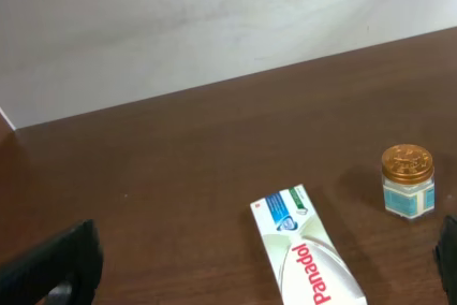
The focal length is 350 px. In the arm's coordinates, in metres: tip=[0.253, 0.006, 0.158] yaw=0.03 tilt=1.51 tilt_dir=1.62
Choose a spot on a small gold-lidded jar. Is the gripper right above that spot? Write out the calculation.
Small gold-lidded jar: pixel (406, 159)
Spot straight below the gripper: below the picture
Gap right in the picture: about 0.082 m
Gap up in the picture: about 0.157 m
Picture right, in the arm's axes = (cos(yaw), sin(yaw)) = (cos(0.03), sin(0.03)) = (1.000, 0.030)
Picture up, in the arm's axes = (-sin(yaw), cos(yaw)) = (-0.030, 1.000)
Move = gap right * picture right + gap up * picture up = 0.082 * (1.000, 0.030) + 0.157 * (-0.030, 1.000) = (0.077, 0.159) m
Goal = tip + move = (0.253, 0.006) + (0.077, 0.159) = (0.330, 0.165) m
Distance to move = sqrt(0.077^2 + 0.159^2) = 0.177 m
Lined up (within 0.02 m)? 0.177 >= 0.02, so no
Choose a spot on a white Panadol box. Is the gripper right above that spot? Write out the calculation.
White Panadol box: pixel (315, 279)
Spot straight below the gripper: below the picture
Gap right in the picture: about -0.003 m
Gap up in the picture: about 0.081 m
Picture right, in the arm's axes = (cos(yaw), sin(yaw)) = (cos(0.03), sin(0.03)) = (1.000, 0.030)
Picture up, in the arm's axes = (-sin(yaw), cos(yaw)) = (-0.030, 1.000)
Move = gap right * picture right + gap up * picture up = -0.003 * (1.000, 0.030) + 0.081 * (-0.030, 1.000) = (-0.005, 0.081) m
Goal = tip + move = (0.253, 0.006) + (-0.005, 0.081) = (0.248, 0.087) m
Distance to move = sqrt((-0.005)^2 + 0.081^2) = 0.081 m
Lined up (within 0.02 m)? 0.081 >= 0.02, so no
